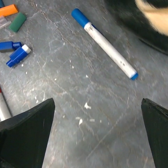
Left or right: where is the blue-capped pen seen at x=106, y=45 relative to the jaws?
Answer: right
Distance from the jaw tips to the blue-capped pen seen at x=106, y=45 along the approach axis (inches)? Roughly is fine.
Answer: 4 inches
